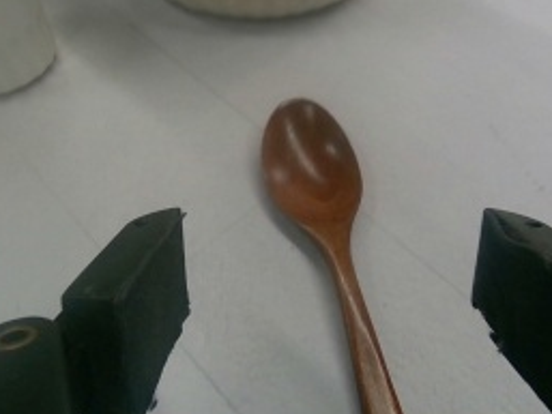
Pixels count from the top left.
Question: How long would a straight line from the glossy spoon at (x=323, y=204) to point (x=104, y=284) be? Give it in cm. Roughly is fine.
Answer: 13 cm

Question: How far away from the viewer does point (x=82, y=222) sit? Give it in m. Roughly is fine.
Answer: 0.20 m

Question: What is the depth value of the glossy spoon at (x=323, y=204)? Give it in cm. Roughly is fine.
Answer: 19 cm

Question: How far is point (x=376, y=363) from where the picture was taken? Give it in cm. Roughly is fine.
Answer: 16 cm

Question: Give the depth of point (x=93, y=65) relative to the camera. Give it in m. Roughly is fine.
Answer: 0.25 m

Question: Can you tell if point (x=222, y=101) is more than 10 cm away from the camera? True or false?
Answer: True

